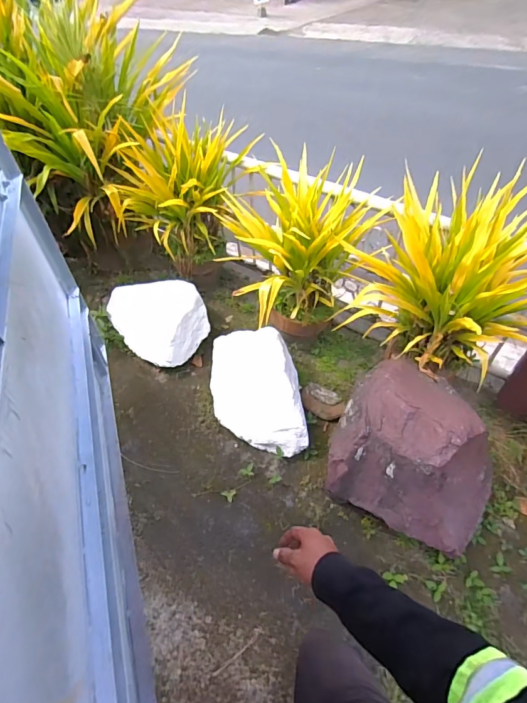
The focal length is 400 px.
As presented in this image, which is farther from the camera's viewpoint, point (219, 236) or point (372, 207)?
point (219, 236)

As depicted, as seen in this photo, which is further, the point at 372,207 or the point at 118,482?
the point at 372,207

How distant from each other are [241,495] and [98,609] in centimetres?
113.3

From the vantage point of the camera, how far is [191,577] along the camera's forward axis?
1.398 metres

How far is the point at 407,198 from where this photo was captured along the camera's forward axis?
1410 millimetres

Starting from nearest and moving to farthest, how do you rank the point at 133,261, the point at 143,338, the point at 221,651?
the point at 221,651 < the point at 143,338 < the point at 133,261

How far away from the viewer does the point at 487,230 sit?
1.303m

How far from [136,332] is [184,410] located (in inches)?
20.19

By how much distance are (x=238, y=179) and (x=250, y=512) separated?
1609 millimetres

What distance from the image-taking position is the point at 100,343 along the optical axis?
101.9cm

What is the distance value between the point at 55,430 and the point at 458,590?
1.408 metres

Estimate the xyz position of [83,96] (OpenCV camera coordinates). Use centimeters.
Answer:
(-84.9, -119.8, 187.0)

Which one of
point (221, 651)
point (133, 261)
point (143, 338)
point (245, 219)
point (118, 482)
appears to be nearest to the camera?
point (118, 482)

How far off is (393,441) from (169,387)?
1.104m

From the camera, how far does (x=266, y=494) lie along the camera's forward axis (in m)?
1.609

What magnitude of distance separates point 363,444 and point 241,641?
2.454 feet

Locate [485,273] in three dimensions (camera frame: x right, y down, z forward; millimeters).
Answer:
(743, -259, 1326)

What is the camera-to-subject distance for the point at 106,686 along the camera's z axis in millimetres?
466

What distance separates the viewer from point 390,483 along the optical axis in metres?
1.358

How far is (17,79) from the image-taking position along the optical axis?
73.02 inches

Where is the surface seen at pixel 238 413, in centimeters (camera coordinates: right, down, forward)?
(-11.1, 28.1, 178.6)

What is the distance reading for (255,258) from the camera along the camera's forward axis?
2.433m

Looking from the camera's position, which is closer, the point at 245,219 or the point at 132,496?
the point at 132,496
